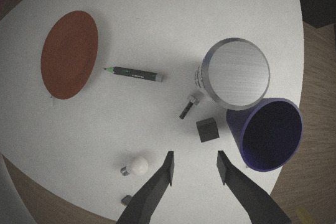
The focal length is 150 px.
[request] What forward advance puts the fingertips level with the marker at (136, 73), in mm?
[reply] About 75 mm.
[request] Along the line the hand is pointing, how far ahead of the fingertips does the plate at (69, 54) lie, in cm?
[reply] Approx. 8.5 cm.
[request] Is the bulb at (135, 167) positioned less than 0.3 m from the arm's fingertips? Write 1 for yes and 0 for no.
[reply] 1
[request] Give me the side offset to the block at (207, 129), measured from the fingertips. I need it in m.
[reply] 0.020 m right.
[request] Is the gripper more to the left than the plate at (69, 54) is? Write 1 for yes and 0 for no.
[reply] 0
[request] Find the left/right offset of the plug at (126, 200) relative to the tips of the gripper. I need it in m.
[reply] Looks like 0.143 m left.
